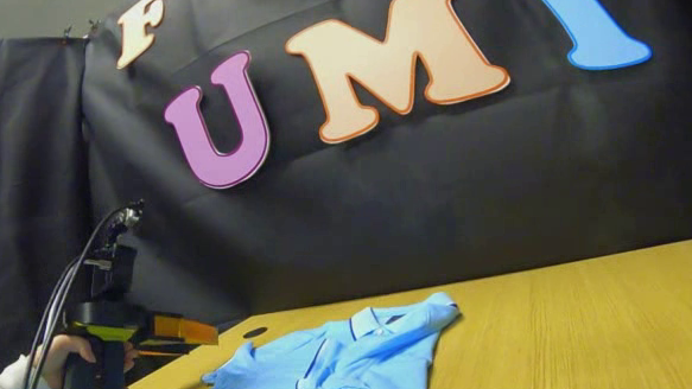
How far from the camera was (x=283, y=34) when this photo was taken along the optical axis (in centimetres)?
75.9

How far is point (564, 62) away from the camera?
1.805 ft

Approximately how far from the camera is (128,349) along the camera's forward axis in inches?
13.56

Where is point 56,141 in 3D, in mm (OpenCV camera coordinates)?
(-870, -264, 913)

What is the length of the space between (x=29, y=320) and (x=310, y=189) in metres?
0.79

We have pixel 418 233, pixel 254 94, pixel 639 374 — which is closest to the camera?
pixel 639 374

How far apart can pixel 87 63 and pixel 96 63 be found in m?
0.08

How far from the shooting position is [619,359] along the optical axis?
0.24 meters

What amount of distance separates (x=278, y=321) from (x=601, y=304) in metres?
0.61

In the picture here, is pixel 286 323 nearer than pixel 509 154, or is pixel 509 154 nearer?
pixel 509 154

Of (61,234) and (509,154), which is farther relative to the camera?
(61,234)

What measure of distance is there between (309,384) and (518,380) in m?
0.22

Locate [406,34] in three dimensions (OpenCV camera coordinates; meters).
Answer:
(0.109, -0.356, 0.664)

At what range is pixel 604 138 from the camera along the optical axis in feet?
1.73

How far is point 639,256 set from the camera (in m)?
0.48

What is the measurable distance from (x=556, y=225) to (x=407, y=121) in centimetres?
32.8

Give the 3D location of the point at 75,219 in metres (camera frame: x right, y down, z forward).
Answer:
(-0.783, 0.022, 0.908)

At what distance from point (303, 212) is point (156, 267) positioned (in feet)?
1.68

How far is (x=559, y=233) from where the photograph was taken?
576 millimetres

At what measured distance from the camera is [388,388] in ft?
1.01

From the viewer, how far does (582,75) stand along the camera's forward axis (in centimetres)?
53.8

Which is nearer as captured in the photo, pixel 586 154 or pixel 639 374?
pixel 639 374

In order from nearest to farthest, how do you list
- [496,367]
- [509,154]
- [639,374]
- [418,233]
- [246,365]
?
[639,374]
[496,367]
[246,365]
[509,154]
[418,233]
